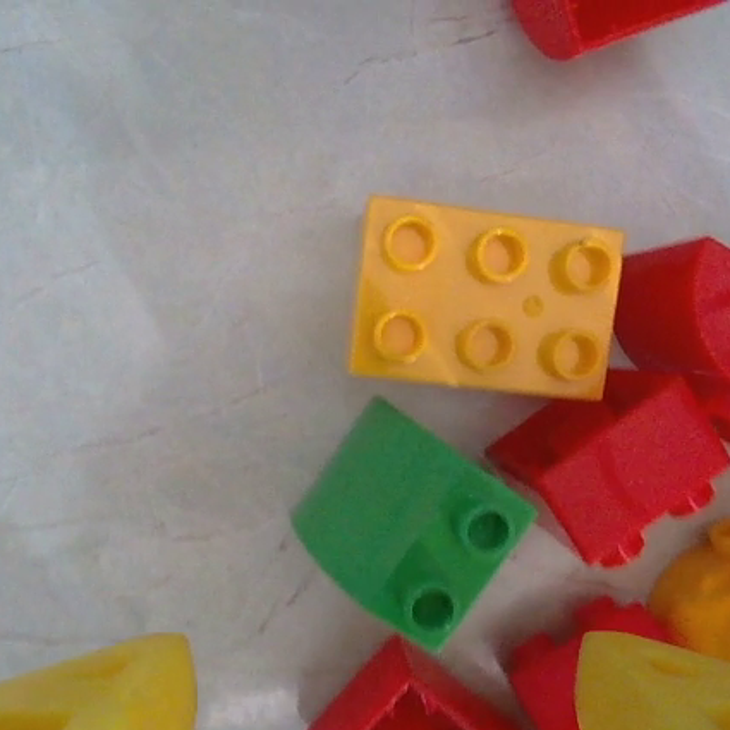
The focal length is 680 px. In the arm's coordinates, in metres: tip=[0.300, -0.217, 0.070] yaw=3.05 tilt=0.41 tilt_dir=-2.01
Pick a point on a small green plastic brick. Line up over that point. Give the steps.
Small green plastic brick: pixel (407, 524)
Where the gripper would land: (366, 614)
Offset right in the image ≈ 0.008 m
Offset up in the image ≈ 0.015 m
Image right, in the arm's axes = (cos(yaw), sin(yaw)) = (cos(3.05), sin(3.05)) = (-0.996, 0.091)
Image up, in the arm's axes = (-sin(yaw), cos(yaw)) = (-0.091, -0.996)
Move = offset right × image right + offset up × image up = 0.008 × (-0.996, 0.091) + 0.015 × (-0.091, -0.996) = (-0.009, -0.014) m
New position = tip + move = (0.300, -0.217) + (-0.009, -0.014) = (0.291, -0.231) m
Length of the move = √((-0.009)² + (-0.014)²) = 0.017 m
Lined up before the move (within 0.02 m)? 0.017 < 0.02, so yes
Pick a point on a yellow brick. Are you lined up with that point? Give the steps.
Yellow brick: pixel (471, 299)
Where the gripper would land: (366, 614)
Offset right in the image ≈ 0.020 m
Offset up in the image ≈ 0.054 m
Image right, in the arm's axes = (cos(yaw), sin(yaw)) = (cos(3.05), sin(3.05)) = (-0.996, 0.091)
Image up, in the arm's axes = (-sin(yaw), cos(yaw)) = (-0.091, -0.996)
Move = offset right × image right + offset up × image up = 0.020 × (-0.996, 0.091) + 0.054 × (-0.091, -0.996) = (-0.025, -0.052) m
New position = tip + move = (0.300, -0.217) + (-0.025, -0.052) = (0.275, -0.269) m
Length of the move = √((-0.025)² + (-0.052)²) = 0.058 m
Lined up (within 0.02 m)? 0.058 ≥ 0.02, so no
